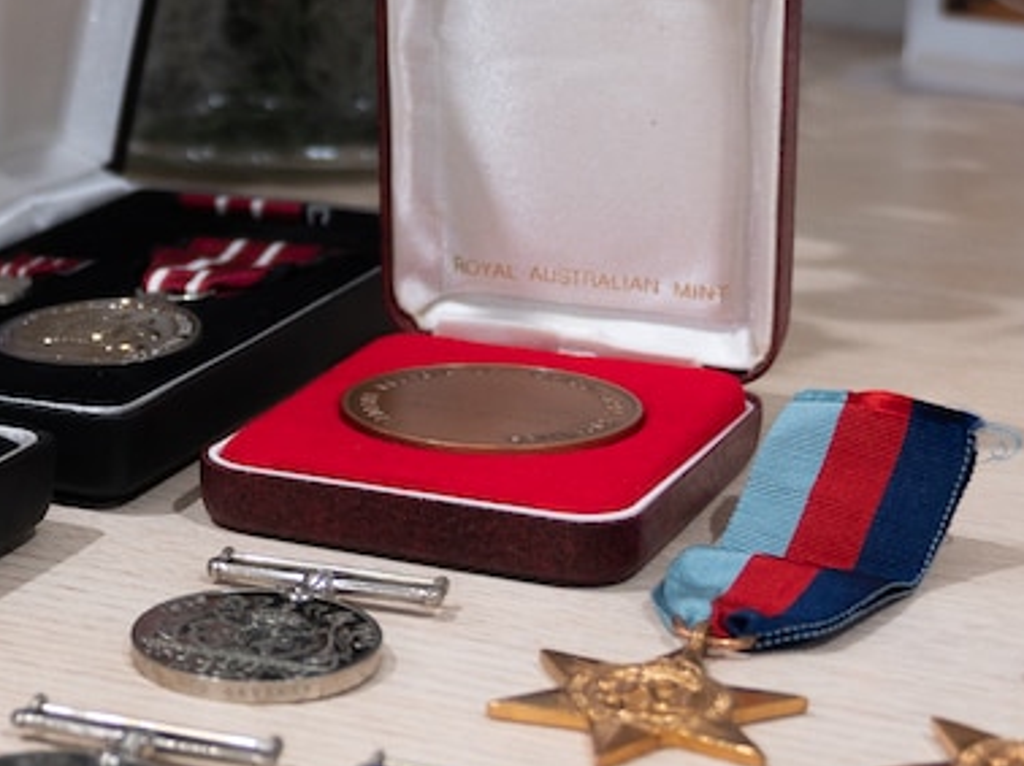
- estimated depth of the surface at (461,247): 64.3 centimetres
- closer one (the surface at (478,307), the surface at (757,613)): the surface at (757,613)
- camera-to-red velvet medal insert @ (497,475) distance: 57.2 centimetres
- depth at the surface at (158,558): 57.2 centimetres
